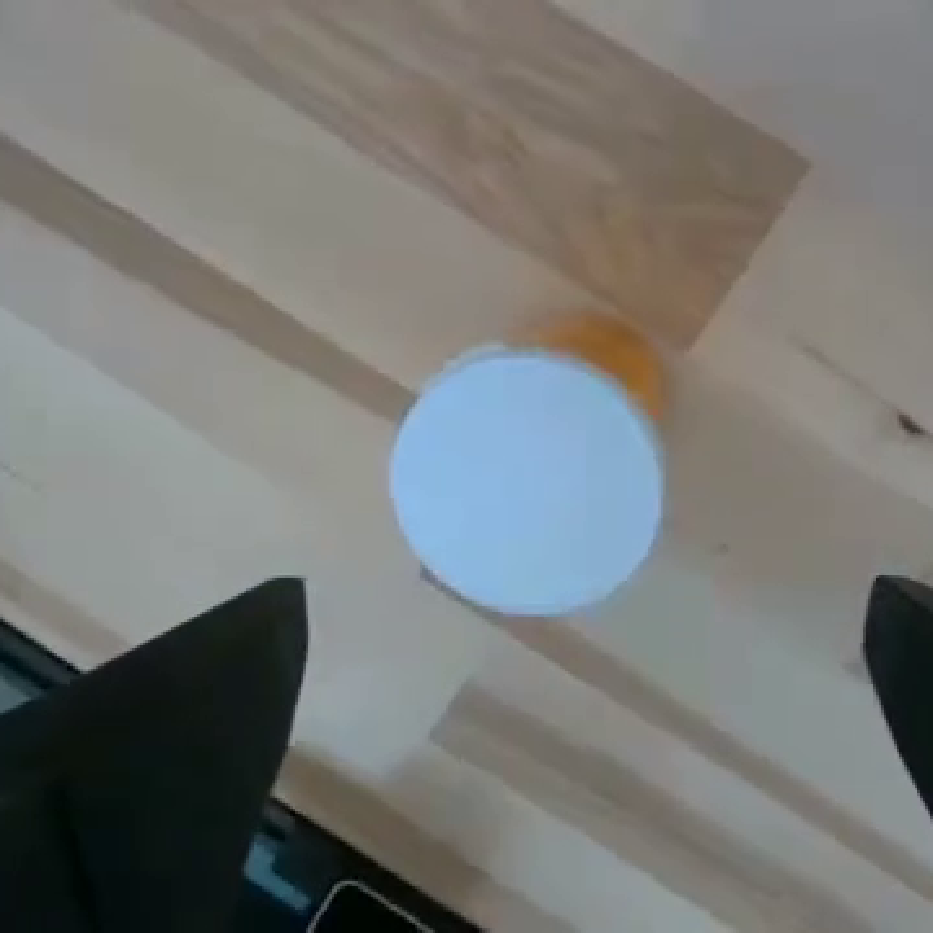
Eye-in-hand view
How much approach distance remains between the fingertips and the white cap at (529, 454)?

0.033 m

